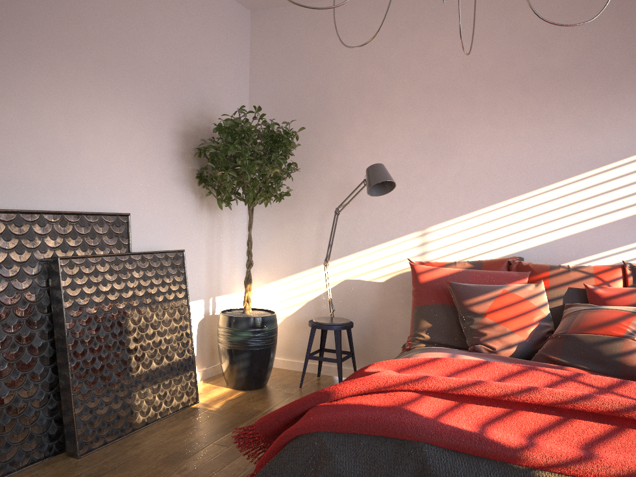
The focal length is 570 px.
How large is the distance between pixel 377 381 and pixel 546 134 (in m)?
2.42

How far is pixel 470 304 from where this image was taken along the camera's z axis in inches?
130

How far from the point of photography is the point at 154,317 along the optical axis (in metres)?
3.47

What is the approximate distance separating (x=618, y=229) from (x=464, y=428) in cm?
235

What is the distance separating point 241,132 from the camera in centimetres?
381

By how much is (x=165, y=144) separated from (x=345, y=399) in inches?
89.4

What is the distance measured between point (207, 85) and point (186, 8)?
52cm

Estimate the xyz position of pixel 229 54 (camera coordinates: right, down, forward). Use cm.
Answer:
(-68, -141, 451)

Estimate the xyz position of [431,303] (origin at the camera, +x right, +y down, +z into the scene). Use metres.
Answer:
(0.69, 0.40, 3.51)

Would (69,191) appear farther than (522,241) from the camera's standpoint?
No

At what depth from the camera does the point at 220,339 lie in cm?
408

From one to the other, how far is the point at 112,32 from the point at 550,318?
3.03m

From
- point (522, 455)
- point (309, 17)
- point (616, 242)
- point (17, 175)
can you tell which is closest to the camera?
point (522, 455)

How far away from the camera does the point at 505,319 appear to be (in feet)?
10.5

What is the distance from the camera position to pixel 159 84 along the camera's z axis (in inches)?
149

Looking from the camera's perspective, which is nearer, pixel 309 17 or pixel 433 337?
pixel 433 337

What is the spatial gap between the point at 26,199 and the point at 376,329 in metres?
2.59

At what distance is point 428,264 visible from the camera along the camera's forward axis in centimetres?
398

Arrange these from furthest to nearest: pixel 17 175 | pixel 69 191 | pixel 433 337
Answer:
pixel 433 337, pixel 69 191, pixel 17 175

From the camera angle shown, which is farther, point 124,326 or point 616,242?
point 616,242

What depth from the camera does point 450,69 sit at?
413 cm

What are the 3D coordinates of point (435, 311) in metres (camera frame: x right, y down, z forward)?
(0.71, 0.44, 3.47)

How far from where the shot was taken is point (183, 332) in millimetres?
3706
